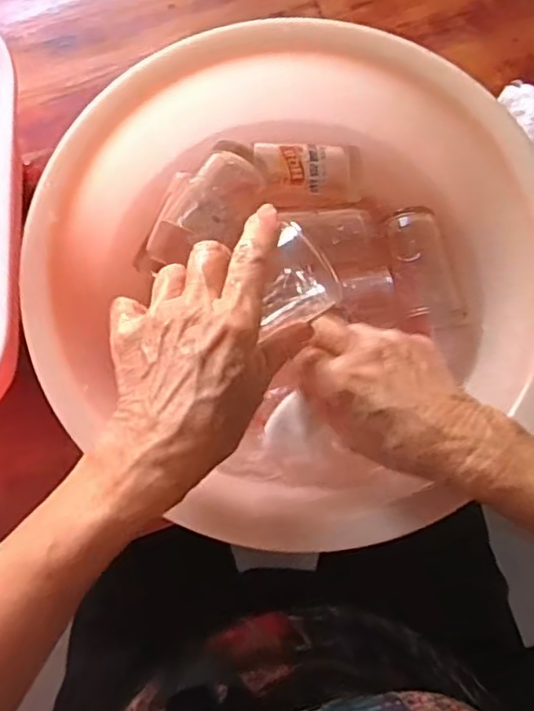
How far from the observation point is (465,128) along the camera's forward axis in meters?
0.41

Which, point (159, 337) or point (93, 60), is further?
point (93, 60)

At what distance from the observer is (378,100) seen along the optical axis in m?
0.43

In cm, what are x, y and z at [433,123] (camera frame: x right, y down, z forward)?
(11.3, -15.8, 42.4)

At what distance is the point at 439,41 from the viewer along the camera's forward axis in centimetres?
52.1

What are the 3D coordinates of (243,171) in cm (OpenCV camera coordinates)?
(-1.7, -13.5, 45.6)

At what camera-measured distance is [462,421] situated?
12.74 inches

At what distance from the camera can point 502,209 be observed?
0.41 m

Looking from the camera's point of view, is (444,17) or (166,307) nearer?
(166,307)

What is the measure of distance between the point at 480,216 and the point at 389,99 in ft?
0.34

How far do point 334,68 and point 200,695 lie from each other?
402mm

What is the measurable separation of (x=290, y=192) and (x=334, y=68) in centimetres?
8.9

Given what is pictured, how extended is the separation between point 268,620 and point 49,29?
510mm

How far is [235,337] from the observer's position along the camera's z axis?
0.980ft

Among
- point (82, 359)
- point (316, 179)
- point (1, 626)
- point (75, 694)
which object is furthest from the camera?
point (75, 694)

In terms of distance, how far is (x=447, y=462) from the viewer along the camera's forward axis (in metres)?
0.32

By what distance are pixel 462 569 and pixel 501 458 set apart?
0.27 metres

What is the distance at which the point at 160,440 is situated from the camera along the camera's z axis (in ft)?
0.94

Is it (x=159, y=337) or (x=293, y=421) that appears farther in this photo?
(x=293, y=421)

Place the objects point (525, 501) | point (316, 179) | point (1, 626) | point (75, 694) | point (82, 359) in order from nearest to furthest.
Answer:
point (1, 626) < point (525, 501) < point (82, 359) < point (316, 179) < point (75, 694)

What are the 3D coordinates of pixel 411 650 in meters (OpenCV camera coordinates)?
(0.102, 0.208, 0.469)

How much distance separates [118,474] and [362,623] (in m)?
0.29

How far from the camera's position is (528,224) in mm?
396
